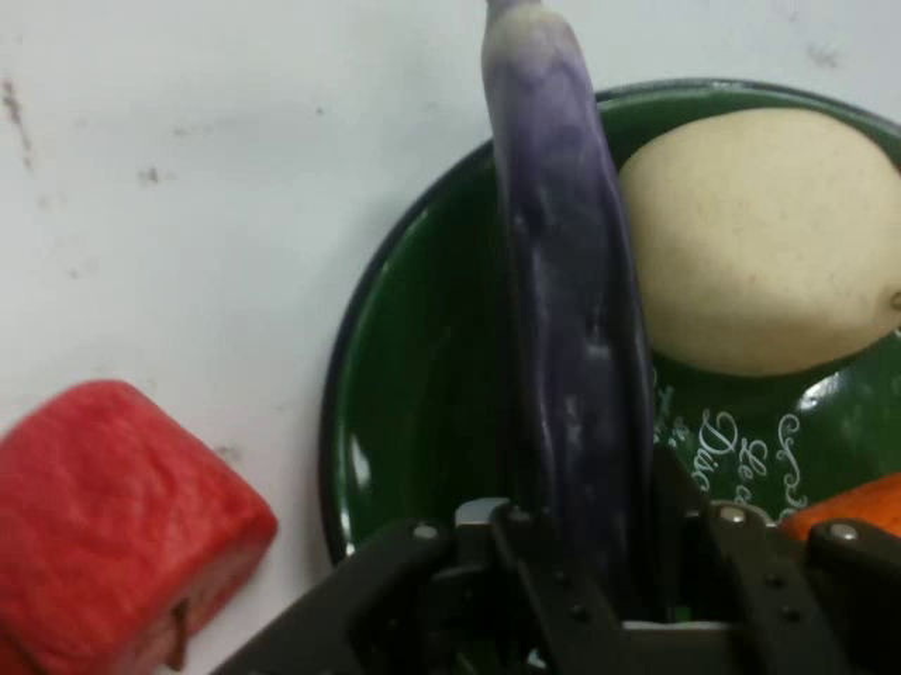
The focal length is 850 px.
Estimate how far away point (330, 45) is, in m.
0.307
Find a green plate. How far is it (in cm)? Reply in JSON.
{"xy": [417, 414], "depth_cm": 25.2}
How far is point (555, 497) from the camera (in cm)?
15.9
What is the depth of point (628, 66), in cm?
30.3
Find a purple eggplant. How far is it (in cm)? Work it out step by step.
Pixel: (583, 355)
Edges: (512, 313), (639, 298)
Apparent span = sqrt((639 - 512)^2 + (313 - 298)^2) = 128 px
Real span: about 2.5 cm
Distance from the camera = focal length * real span / apparent span = 850 * 2.5 / 128 = 16.6 cm
